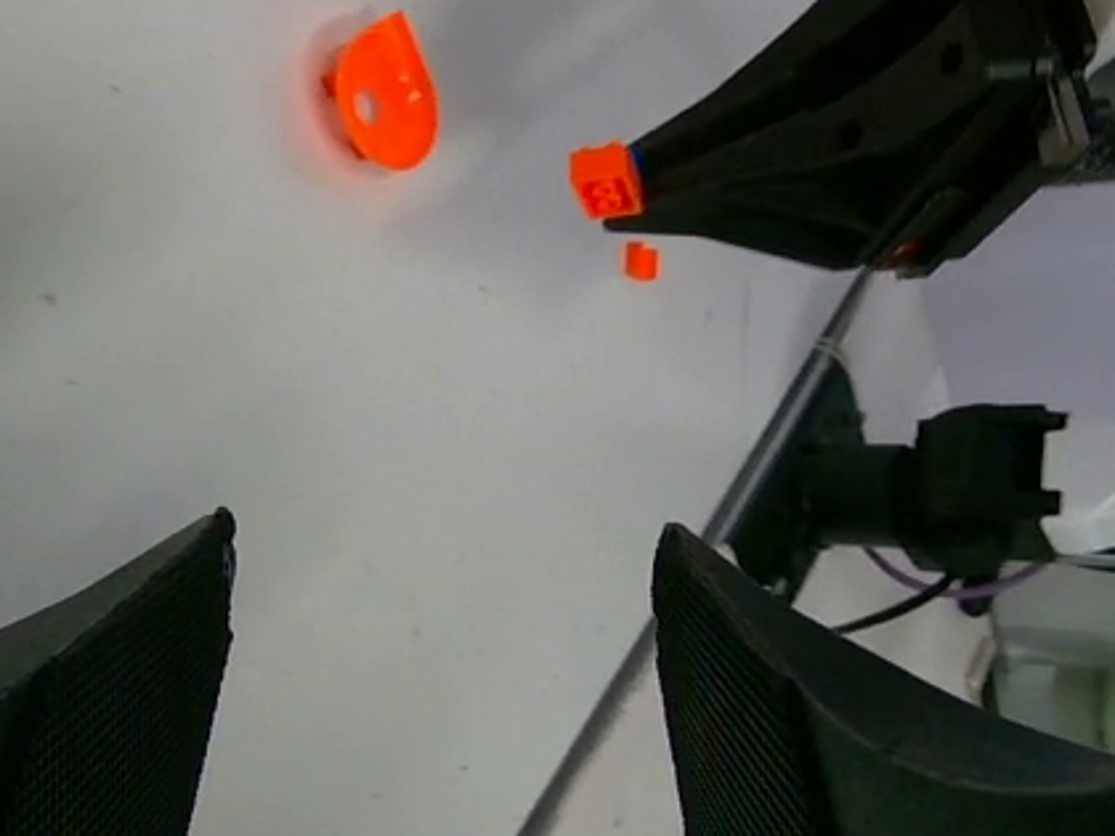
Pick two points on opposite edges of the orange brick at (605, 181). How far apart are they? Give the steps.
Physical size ≈ 2.0 cm
Endpoints: (597, 148), (614, 215)
Size in pixels = √((614 − 597)² + (215 − 148)²) = 69 px
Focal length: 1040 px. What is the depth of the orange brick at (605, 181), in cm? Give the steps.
Depth = focal length × physical size ÷ size in pixels = 1040 × 2.0 ÷ 69 = 30.1 cm
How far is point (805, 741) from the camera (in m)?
0.078
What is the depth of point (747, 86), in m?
0.285
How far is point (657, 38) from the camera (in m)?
0.533
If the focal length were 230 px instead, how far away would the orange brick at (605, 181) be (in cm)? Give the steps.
Depth = focal length × physical size ÷ size in pixels = 230 × 2.0 ÷ 69 = 6.7 cm
